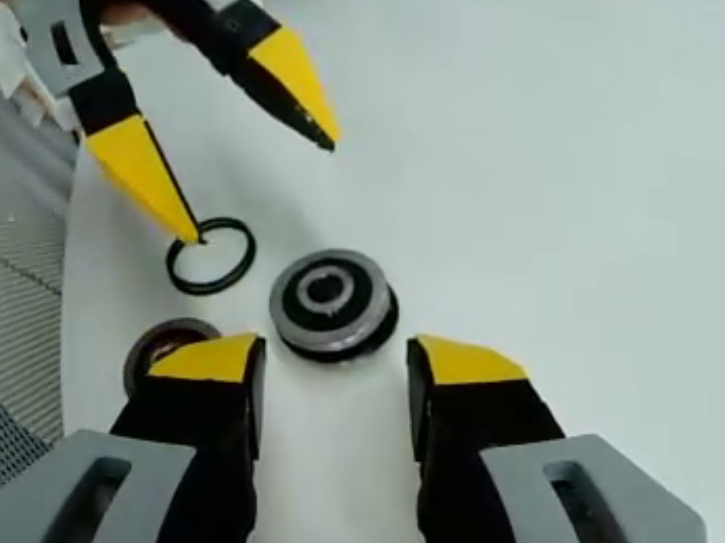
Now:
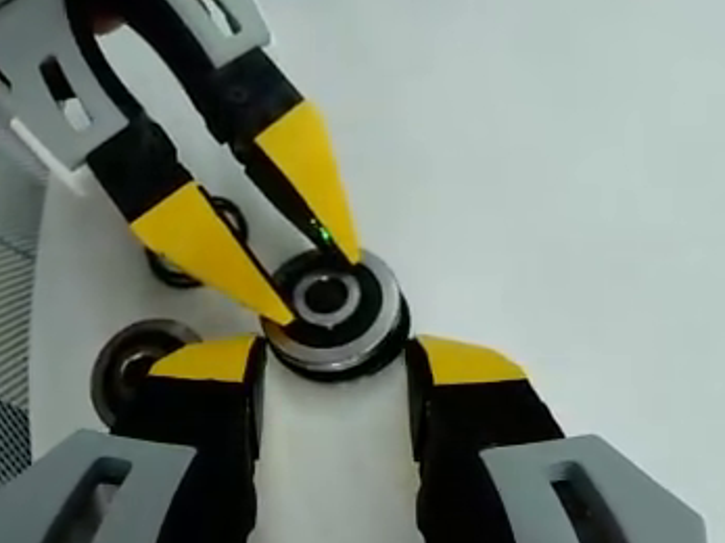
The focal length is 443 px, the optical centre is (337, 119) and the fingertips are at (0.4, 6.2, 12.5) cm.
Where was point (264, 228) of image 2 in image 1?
[272, 243]
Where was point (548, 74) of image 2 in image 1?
[527, 92]
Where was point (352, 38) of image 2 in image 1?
[346, 70]
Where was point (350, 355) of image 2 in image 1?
[347, 337]
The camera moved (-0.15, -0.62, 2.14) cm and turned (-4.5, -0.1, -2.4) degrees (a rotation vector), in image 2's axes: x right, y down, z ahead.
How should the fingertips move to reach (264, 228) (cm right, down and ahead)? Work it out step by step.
Same point in image 1: (272, 243)
Lens distortion: small
Corrected for the turn = (272, 243) rotated by (4.5, 0.1, 2.4) degrees = (270, 203)
Disparity in y = 203 - 228 = -25 px
Pixels from centre = 203 - 119 = 84 px
Depth = (focal length * move down - pixels from centre * move ahead) / disparity = (443 * (-0.62) - 84 * 2.14) / (-25) = (-274.66 - 179.76) / (-25) = -454.42 / (-25) = 18.2 cm
Right of the camera: about -3.1 cm
Down from the camera: about 4.6 cm
Offset = (right, down, depth) - fingertips = (-3.1, 4.6, 18.2) - (0.4, 6.2, 12.5) = (-3.5, -1.6, 5.7) cm
Would closing now pinch that exact spot? no
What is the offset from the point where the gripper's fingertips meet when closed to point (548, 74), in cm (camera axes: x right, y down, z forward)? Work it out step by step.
Same point in image 1: (527, 92)
Lens distortion: too large to triangulate
Depth: about 23.1 cm
Right of the camera: about 12.0 cm
Down from the camera: about -2.6 cm
Offset = (right, down, depth) - fingertips = (12.0, -2.6, 23.1) - (0.4, 6.2, 12.5) = (11.6, -8.8, 10.6) cm
Would closing now pinch that exact spot? no
